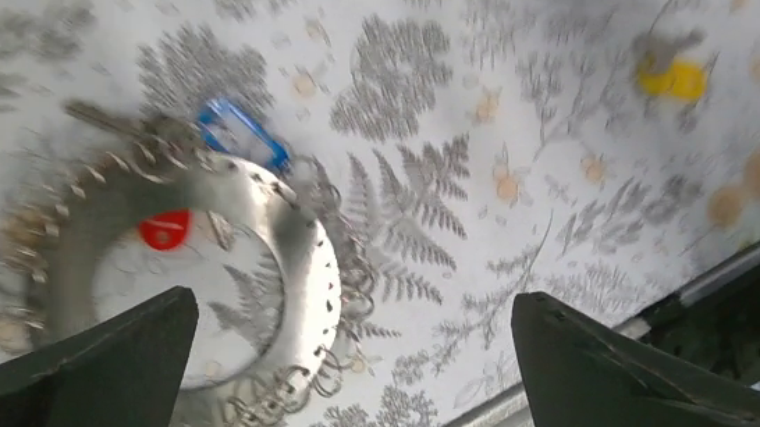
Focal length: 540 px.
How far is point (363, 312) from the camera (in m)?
0.280
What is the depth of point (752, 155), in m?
0.347
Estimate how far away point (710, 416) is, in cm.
6.8
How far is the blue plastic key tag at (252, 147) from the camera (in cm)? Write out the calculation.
Real size ≈ 4.5 cm
Edges: (201, 110), (282, 170)
Apparent size = √((282 − 201)² + (170 − 110)²) = 101 px
Distance = focal length × real size ÷ apparent size = 540 × 4.5 ÷ 101 = 24.1 cm
